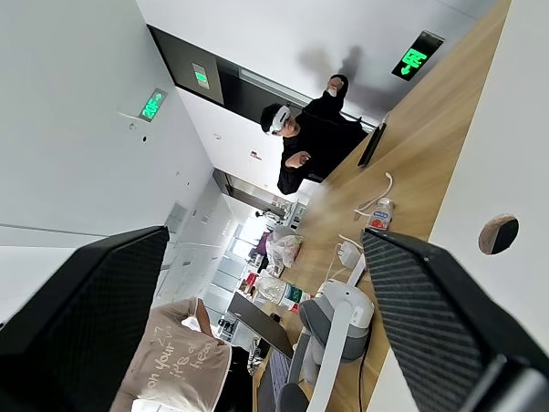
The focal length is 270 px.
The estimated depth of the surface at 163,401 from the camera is 101.8 cm.
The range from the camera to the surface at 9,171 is 166.2 cm.
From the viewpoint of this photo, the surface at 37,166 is 182.2 cm away.
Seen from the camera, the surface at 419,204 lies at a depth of 50.7 cm.
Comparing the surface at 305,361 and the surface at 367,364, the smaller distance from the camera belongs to the surface at 367,364.
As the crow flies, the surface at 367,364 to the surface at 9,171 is 219.4 cm.
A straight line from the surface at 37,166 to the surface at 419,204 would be 226.4 cm long.
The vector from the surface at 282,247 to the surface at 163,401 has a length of 89.2 cm.
